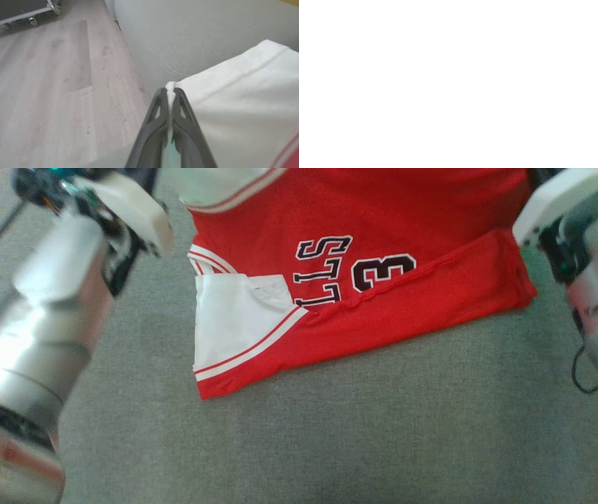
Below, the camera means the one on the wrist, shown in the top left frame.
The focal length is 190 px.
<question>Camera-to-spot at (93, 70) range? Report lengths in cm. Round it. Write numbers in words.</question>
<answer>One hundred twenty centimetres</answer>
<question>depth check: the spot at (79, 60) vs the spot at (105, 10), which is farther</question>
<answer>The spot at (105, 10)</answer>
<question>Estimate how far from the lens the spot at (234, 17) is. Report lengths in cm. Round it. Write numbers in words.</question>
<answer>Fifty-seven centimetres</answer>
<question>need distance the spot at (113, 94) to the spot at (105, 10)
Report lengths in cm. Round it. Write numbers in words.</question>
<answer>One hundred forty-seven centimetres</answer>
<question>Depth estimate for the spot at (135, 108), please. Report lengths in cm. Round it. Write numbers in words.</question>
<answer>Eighty-seven centimetres</answer>
